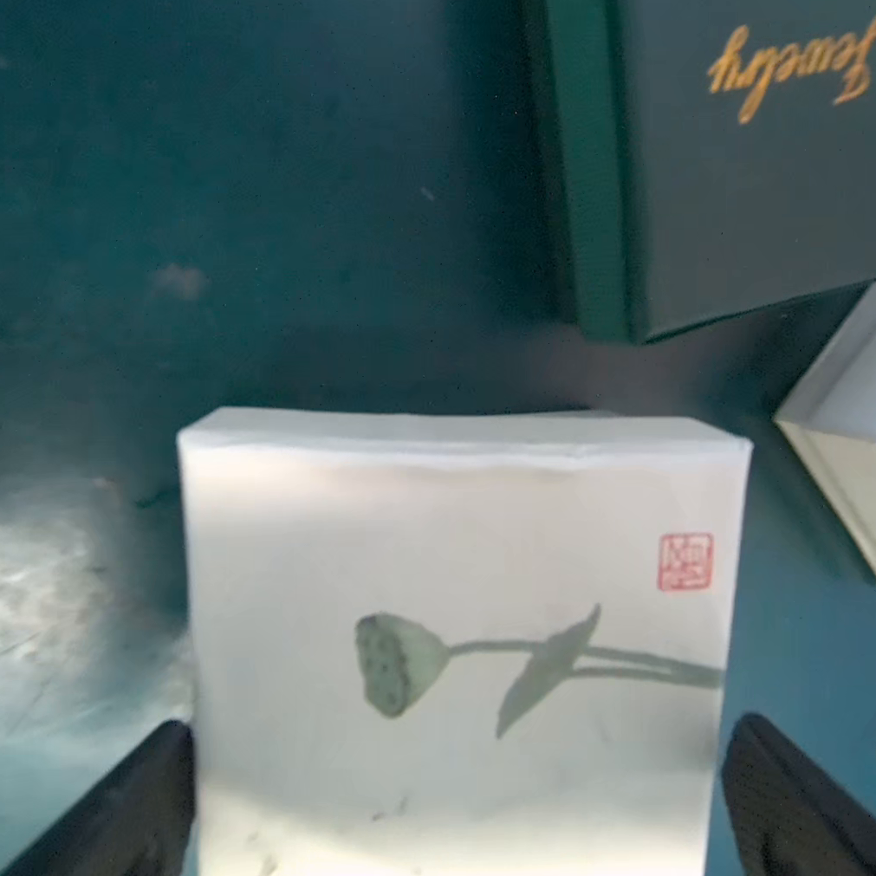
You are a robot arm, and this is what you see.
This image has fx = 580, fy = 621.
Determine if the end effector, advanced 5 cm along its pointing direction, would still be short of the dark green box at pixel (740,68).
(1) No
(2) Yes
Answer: (2)
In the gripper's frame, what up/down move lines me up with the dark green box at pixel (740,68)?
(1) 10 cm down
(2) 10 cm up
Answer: (2)
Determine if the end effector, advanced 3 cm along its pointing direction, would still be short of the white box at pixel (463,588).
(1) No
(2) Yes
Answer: (1)
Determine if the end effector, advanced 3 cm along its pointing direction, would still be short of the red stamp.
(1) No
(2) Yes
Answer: (1)
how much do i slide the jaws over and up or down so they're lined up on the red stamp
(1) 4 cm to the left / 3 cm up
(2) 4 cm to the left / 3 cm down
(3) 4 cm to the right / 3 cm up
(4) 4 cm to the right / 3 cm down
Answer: (3)
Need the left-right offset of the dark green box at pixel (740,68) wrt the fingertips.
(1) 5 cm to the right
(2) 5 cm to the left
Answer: (1)
